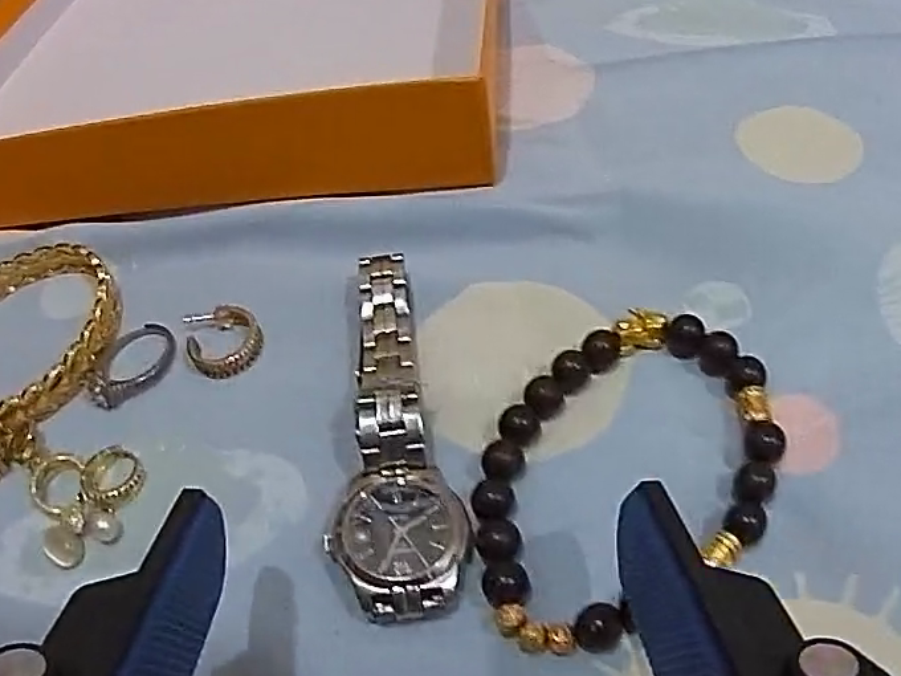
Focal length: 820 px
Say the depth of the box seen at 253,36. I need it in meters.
About 0.284 meters from the camera.
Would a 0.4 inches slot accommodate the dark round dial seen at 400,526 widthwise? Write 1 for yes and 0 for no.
0
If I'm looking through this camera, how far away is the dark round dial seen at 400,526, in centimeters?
Looks like 14.2 centimeters.
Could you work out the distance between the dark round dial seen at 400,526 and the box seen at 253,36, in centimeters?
Straight line: 20.6 centimeters.
